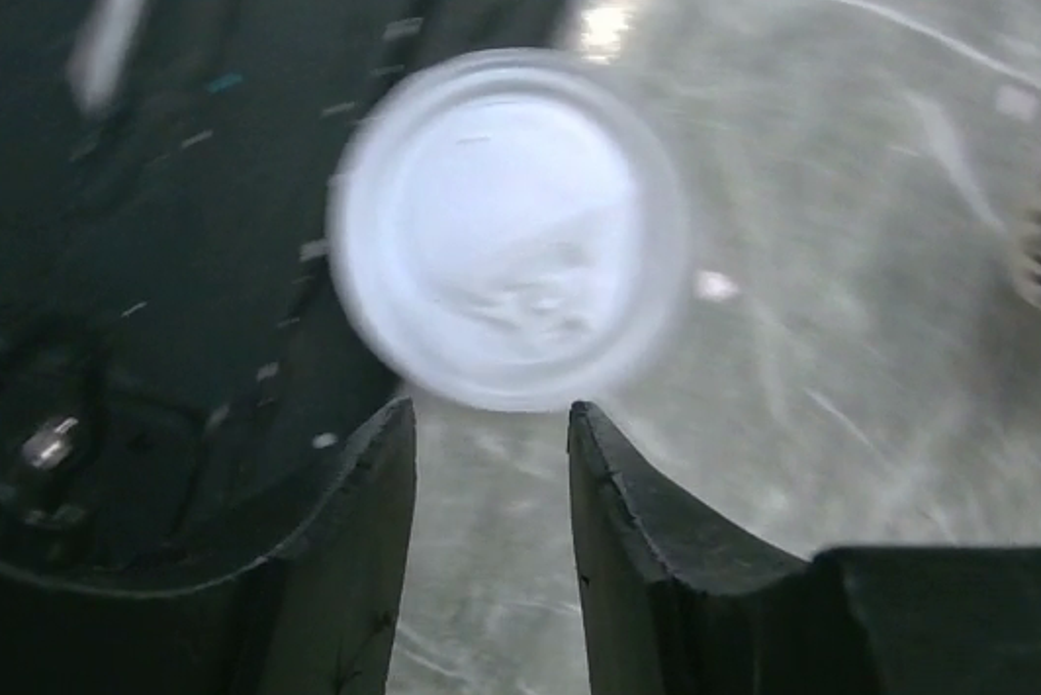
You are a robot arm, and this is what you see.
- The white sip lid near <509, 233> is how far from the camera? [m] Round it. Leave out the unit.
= 0.22
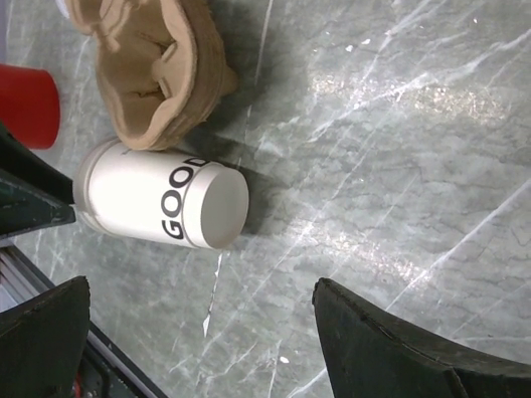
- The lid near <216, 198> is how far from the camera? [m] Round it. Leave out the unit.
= 0.28
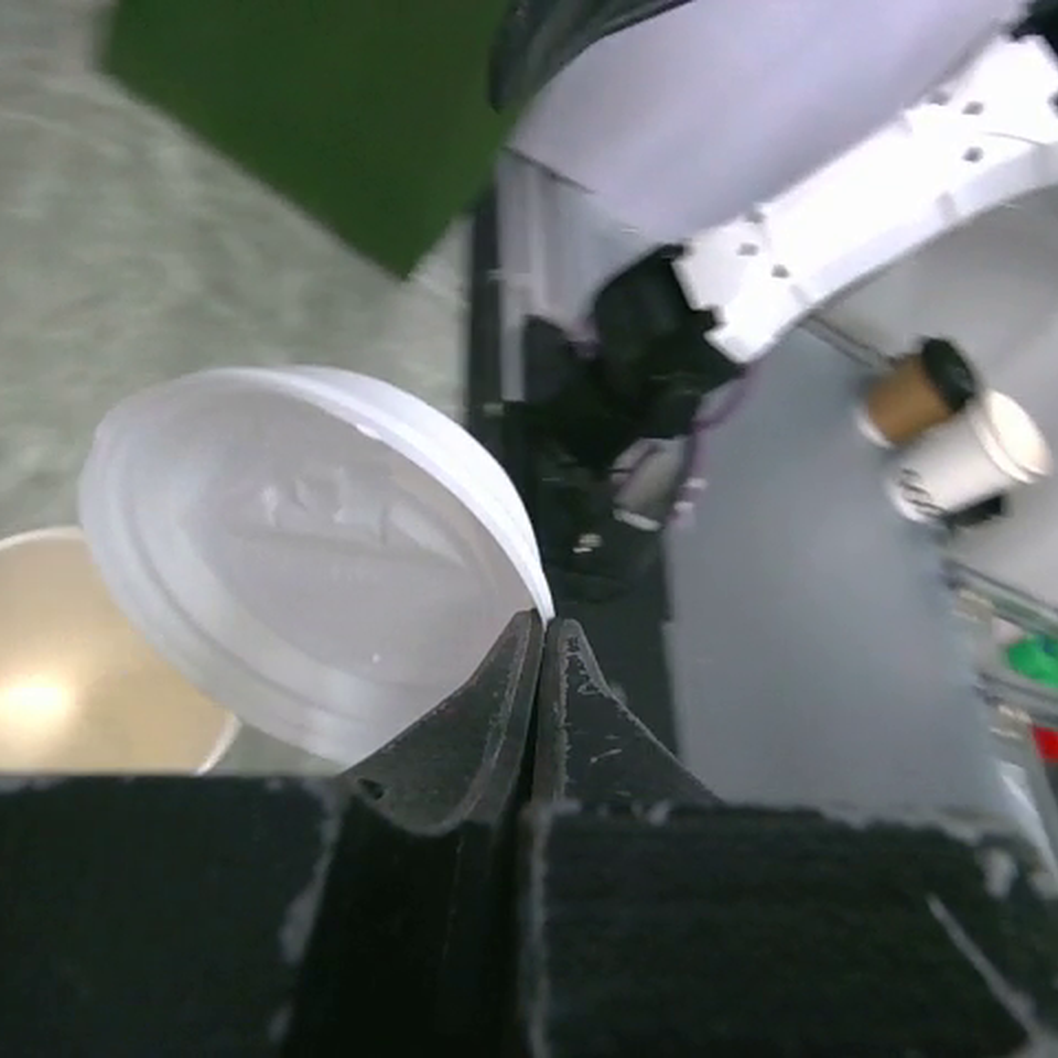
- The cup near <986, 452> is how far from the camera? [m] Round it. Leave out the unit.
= 0.77
